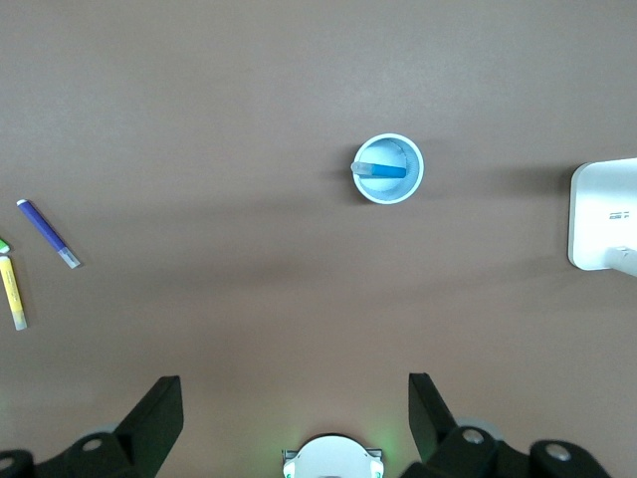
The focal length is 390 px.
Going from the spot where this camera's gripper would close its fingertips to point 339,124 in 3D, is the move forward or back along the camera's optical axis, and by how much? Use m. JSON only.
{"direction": "forward", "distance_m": 0.407}

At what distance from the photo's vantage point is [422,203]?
59.7 cm

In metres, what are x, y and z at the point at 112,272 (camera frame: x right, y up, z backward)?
(-0.348, -0.053, -0.640)

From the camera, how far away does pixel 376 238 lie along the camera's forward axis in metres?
0.61

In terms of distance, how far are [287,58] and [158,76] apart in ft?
0.63

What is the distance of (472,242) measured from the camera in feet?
2.00

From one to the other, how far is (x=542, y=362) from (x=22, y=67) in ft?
3.12

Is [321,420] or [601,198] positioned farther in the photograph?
[321,420]

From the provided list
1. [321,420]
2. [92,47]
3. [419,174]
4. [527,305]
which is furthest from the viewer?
[321,420]

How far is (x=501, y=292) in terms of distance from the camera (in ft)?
2.06

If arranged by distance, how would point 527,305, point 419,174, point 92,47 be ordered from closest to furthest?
point 419,174 < point 92,47 < point 527,305

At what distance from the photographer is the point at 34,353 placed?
683mm

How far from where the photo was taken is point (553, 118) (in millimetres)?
559

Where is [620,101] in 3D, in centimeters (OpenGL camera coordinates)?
(43.2, 20.1, -55.0)

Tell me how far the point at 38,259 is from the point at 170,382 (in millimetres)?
645

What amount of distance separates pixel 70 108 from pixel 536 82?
690mm

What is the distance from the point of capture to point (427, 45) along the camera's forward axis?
1.773 ft

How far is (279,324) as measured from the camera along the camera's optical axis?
0.66 m

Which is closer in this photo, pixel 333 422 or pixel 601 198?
pixel 601 198

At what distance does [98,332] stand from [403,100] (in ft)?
2.09

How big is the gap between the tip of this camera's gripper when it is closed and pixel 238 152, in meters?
0.48

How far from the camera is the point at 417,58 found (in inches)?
21.46

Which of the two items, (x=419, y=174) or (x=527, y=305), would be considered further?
(x=527, y=305)

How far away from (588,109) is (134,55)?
0.66 m

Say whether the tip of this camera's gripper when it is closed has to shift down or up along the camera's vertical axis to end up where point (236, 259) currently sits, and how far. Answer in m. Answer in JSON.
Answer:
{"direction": "up", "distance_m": 0.029}

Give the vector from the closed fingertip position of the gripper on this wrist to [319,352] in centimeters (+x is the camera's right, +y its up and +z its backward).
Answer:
(0.9, -13.3, -50.3)

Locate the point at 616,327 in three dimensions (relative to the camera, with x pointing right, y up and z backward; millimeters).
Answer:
(494, -145, -638)
